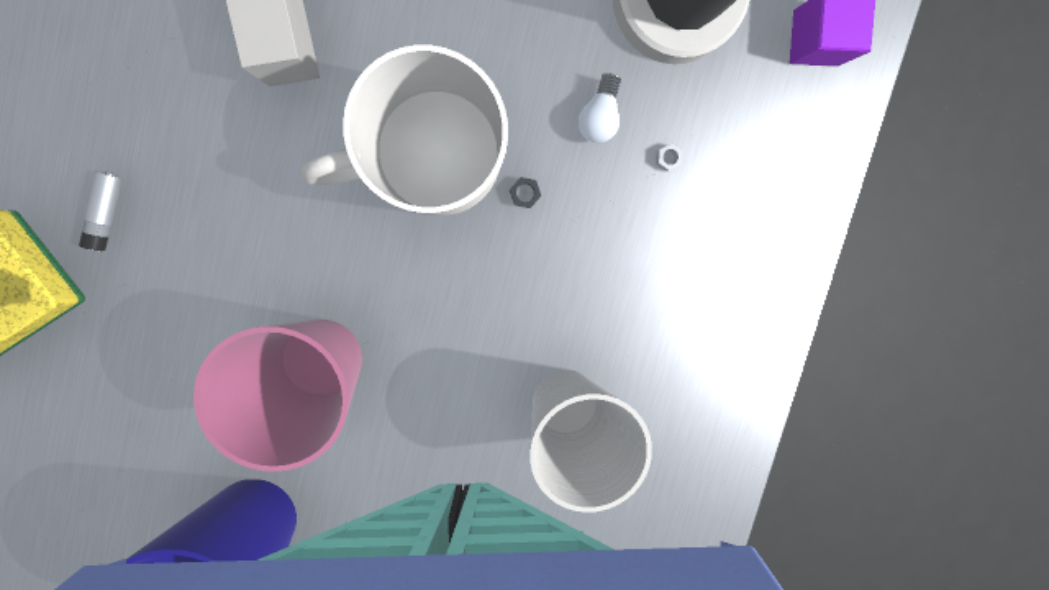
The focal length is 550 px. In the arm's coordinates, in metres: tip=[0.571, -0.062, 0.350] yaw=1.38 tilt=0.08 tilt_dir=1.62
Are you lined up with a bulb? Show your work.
Bulb: at (602, 112)
Going straight down, the gripper lands at: (474, 318)
Offset right in the picture ~ 0.089 m
Offset up in the picture ~ 0.136 m
Picture right, in the arm's axes = (cos(yaw), sin(yaw)) = (cos(1.38), sin(1.38)) = (0.190, 0.982)
Picture up, in the arm's axes = (-sin(yaw), cos(yaw)) = (-0.982, 0.190)
Move = offset right * picture right + offset up * picture up = 0.089 * (0.190, 0.982) + 0.136 * (-0.982, 0.190) = (-0.117, 0.113) m
Goal = tip + move = (0.571, -0.062) + (-0.117, 0.113) = (0.454, 0.051) m
Distance to move = sqrt((-0.117)**2 + 0.113**2) = 0.163 m
Lined up (within 0.02 m)? 0.163 >= 0.02, so no
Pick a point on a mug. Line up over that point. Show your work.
Mug: at (420, 131)
Going straight down, the gripper lands at: (474, 318)
Offset right in the picture ~ -0.031 m
Offset up in the picture ~ 0.129 m
Picture right, in the arm's axes = (cos(yaw), sin(yaw)) = (cos(1.38), sin(1.38)) = (0.190, 0.982)
Picture up, in the arm's axes = (-sin(yaw), cos(yaw)) = (-0.982, 0.190)
Move = offset right * picture right + offset up * picture up = -0.031 * (0.190, 0.982) + 0.129 * (-0.982, 0.190) = (-0.133, -0.006) m
Goal = tip + move = (0.571, -0.062) + (-0.133, -0.006) = (0.438, -0.068) m
Distance to move = sqrt((-0.133)**2 + (-0.006)**2) = 0.133 m
Already lined up (within 0.02 m)? 0.133 >= 0.02, so no
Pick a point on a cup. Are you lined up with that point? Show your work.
Cup: at (585, 443)
Going straight down, the gripper lands at: (474, 318)
Offset right in the picture ~ 0.075 m
Offset up in the picture ~ -0.088 m
Picture right, in the arm's axes = (cos(yaw), sin(yaw)) = (cos(1.38), sin(1.38)) = (0.190, 0.982)
Picture up, in the arm's axes = (-sin(yaw), cos(yaw)) = (-0.982, 0.190)
Move = offset right * picture right + offset up * picture up = 0.075 * (0.190, 0.982) + (-0.088) * (-0.982, 0.190) = (0.101, 0.057) m
Goal = tip + move = (0.571, -0.062) + (0.101, 0.057) = (0.672, -0.005) m
Distance to move = sqrt(0.101**2 + 0.057**2) = 0.116 m
Lined up (within 0.02 m)? 0.116 >= 0.02, so no
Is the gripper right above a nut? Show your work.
Nut: at (535, 189)
Going straight down, the gripper lands at: (474, 318)
Offset right in the picture ~ 0.045 m
Offset up in the picture ~ 0.089 m
Picture right, in the arm's axes = (cos(yaw), sin(yaw)) = (cos(1.38), sin(1.38)) = (0.190, 0.982)
Picture up, in the arm's axes = (-sin(yaw), cos(yaw)) = (-0.982, 0.190)
Move = offset right * picture right + offset up * picture up = 0.045 * (0.190, 0.982) + 0.089 * (-0.982, 0.190) = (-0.079, 0.061) m
Goal = tip + move = (0.571, -0.062) + (-0.079, 0.061) = (0.492, -0.001) m
Distance to move = sqrt((-0.079)**2 + 0.061**2) = 0.100 m
Lined up (within 0.02 m)? 0.100 >= 0.02, so no
